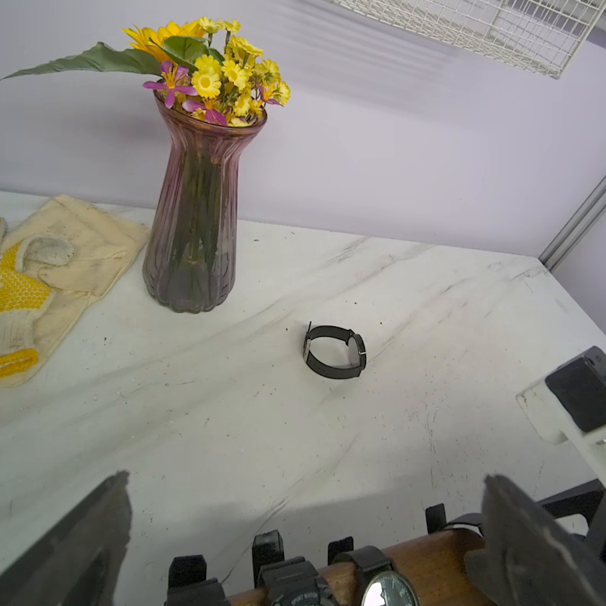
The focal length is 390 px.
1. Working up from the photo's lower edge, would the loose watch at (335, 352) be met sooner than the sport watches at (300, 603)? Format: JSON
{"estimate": "no"}
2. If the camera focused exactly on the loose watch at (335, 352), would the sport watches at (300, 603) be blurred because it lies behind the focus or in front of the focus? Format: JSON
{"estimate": "in front of the focus"}
